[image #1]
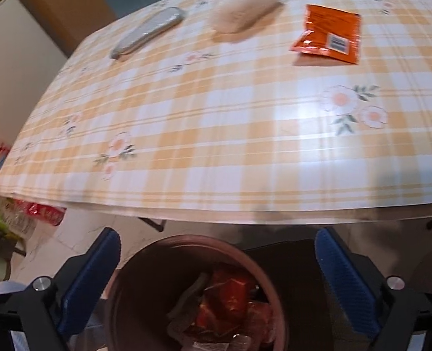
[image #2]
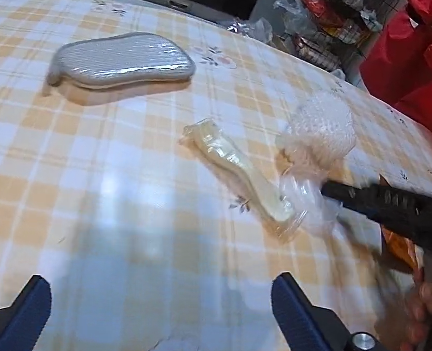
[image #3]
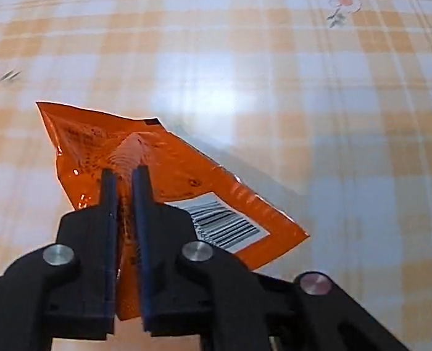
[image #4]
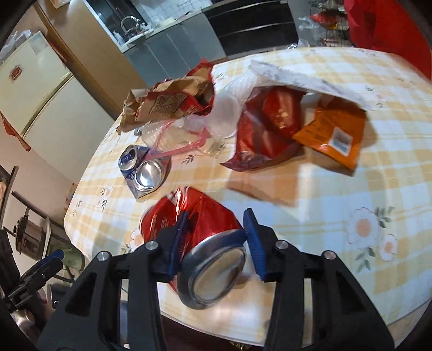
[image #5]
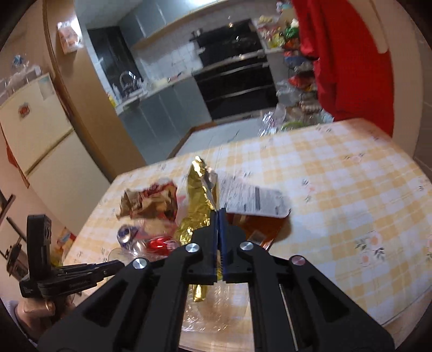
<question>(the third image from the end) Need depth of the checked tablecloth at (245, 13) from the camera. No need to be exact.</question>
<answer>Roughly 29 cm.</answer>
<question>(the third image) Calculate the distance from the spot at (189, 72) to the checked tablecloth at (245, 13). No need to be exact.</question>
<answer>Roughly 8 cm.</answer>
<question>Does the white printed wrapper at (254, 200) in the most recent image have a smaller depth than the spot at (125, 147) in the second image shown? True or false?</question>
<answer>False.</answer>
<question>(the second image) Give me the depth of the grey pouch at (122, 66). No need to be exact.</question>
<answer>Roughly 30 cm.</answer>
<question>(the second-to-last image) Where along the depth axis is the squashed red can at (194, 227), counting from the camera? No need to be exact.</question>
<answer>Roughly 10 cm.</answer>
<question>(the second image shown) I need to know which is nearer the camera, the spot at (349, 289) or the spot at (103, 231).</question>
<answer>The spot at (103, 231).</answer>
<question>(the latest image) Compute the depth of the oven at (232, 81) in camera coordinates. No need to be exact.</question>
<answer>Roughly 173 cm.</answer>
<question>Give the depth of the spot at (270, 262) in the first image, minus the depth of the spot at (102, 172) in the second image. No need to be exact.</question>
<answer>34 cm.</answer>
